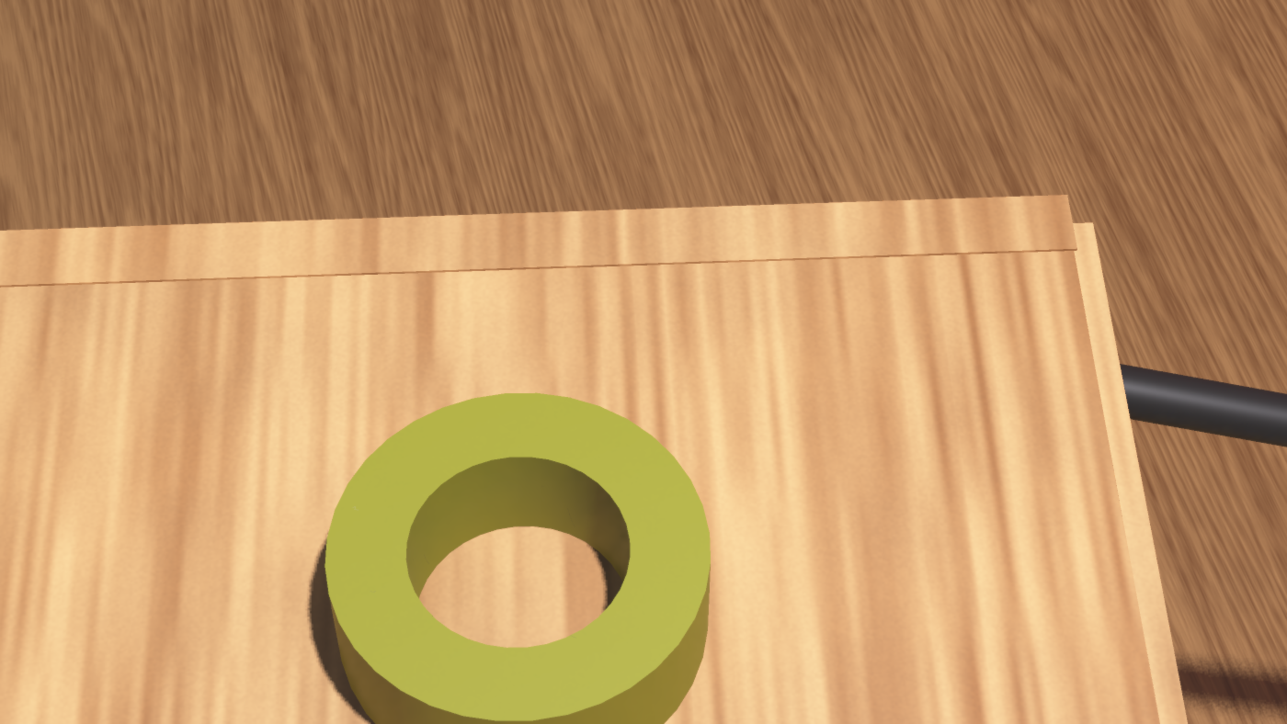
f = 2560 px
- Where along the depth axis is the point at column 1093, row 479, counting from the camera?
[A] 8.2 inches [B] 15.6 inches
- [B] 15.6 inches
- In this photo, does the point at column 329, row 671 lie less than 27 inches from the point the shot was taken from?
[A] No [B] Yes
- [B] Yes
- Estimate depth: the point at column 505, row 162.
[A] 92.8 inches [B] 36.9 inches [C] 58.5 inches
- [B] 36.9 inches
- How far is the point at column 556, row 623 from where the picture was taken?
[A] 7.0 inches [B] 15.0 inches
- [B] 15.0 inches
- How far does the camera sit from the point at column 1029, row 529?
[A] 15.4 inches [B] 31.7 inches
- [A] 15.4 inches
